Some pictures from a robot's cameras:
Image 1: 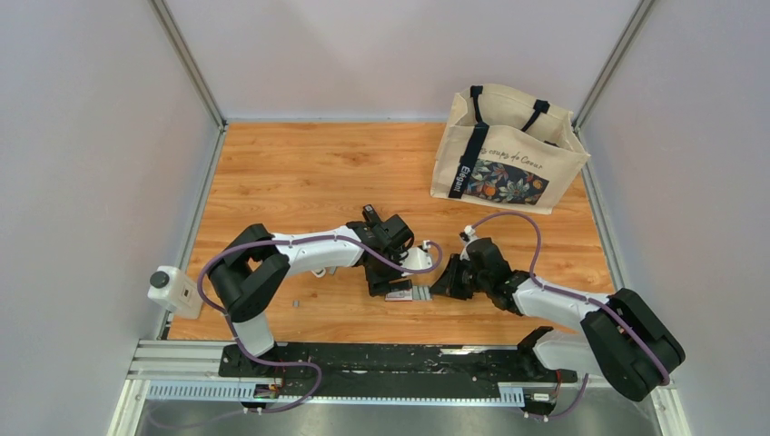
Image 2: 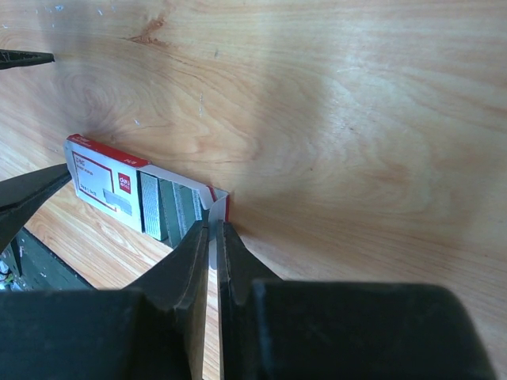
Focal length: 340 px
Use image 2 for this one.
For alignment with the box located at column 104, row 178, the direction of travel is left.
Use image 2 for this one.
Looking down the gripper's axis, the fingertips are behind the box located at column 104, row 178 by 43 millimetres.
